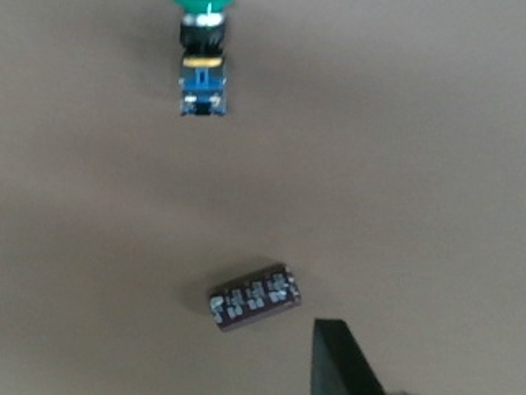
* **required lateral move for the button:** Right.
* **the black cylinder offset left or right of the jaws:** 70mm to the right.
* **depth of the button:** 410mm.
* **tool-frame up/down offset to the button:** 61mm up.
* **the black cylinder depth along approach from the fingertips:** 282mm.
